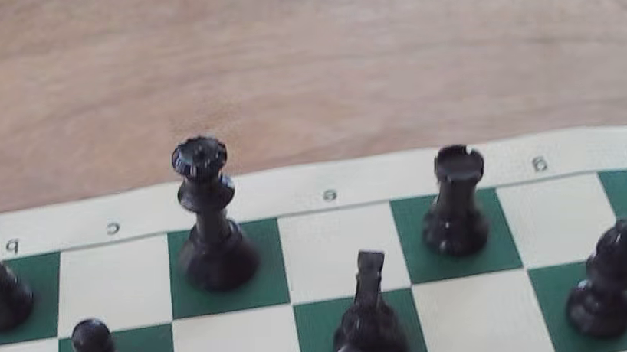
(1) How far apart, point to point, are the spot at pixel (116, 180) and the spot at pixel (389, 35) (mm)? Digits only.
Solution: 126
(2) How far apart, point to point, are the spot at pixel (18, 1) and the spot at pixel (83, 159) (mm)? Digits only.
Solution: 124
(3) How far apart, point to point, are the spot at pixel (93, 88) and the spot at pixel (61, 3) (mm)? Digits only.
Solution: 70
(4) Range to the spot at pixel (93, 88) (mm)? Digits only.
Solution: 370
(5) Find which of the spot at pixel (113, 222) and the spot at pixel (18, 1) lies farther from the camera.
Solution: spot at pixel (18, 1)
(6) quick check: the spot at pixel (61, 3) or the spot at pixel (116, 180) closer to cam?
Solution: spot at pixel (116, 180)
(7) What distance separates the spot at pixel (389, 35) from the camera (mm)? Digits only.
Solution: 381
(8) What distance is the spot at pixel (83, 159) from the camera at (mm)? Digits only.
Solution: 341
